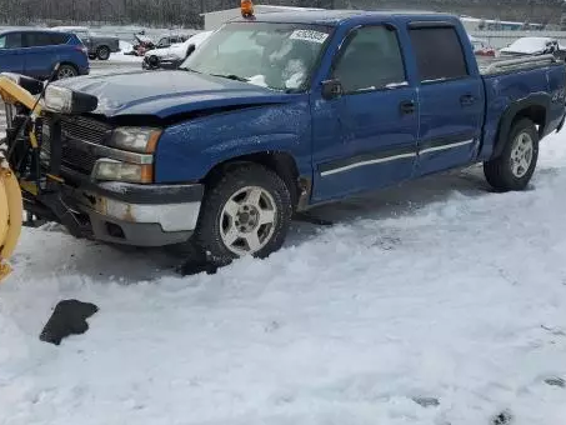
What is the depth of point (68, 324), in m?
3.680
